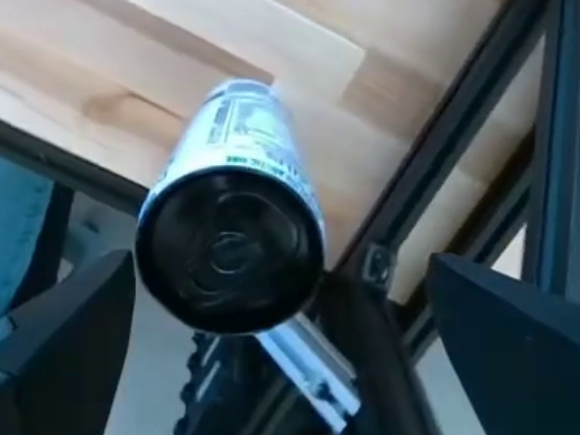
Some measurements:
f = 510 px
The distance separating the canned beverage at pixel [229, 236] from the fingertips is 0.038 m.
